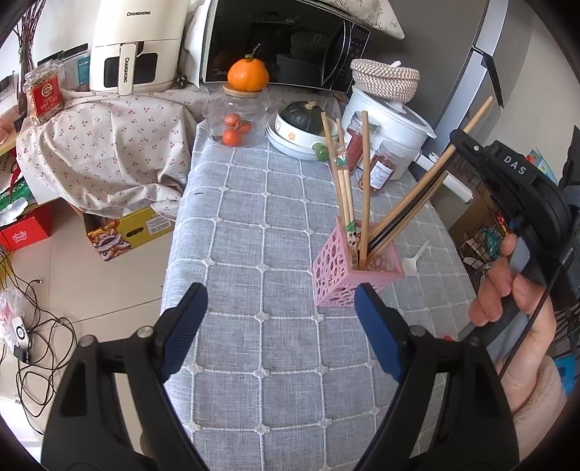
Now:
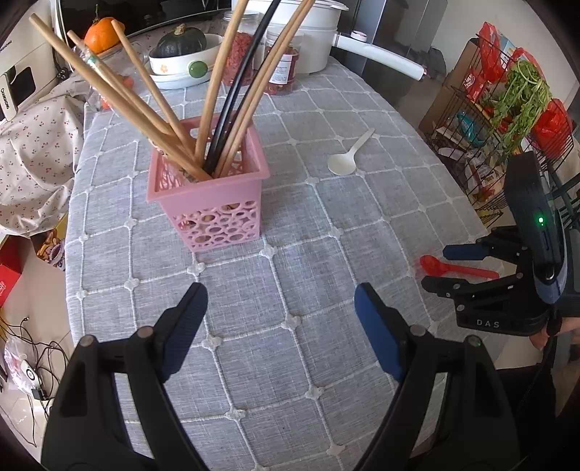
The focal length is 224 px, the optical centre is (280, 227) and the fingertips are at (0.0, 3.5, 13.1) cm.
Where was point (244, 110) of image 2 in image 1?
[398, 226]
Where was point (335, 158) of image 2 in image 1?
[406, 261]
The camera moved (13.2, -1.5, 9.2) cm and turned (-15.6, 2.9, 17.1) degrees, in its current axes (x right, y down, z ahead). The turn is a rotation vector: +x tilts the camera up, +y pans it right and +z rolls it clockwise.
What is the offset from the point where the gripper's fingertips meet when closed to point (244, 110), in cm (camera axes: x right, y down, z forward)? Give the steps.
Same point in image 1: (398, 226)
Lens distortion: too large to triangulate
Estimated depth: about 13.9 cm
Right of the camera: about -2.5 cm
Down from the camera: about -8.2 cm
Offset = (right, down, depth) - fingertips = (-2.5, -8.2, 13.9) - (0.0, 3.5, 13.1) = (-2.5, -11.7, 0.8) cm
Between the fingers? no
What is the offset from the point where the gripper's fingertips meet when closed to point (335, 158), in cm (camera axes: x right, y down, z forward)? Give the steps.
Same point in image 1: (406, 261)
Lens distortion: too large to triangulate
Estimated depth: about 27.3 cm
Right of the camera: about 7.2 cm
Down from the camera: about -8.9 cm
Offset = (right, down, depth) - fingertips = (7.2, -8.9, 27.3) - (0.0, 3.5, 13.1) = (7.2, -12.4, 14.2) cm
Between the fingers? no
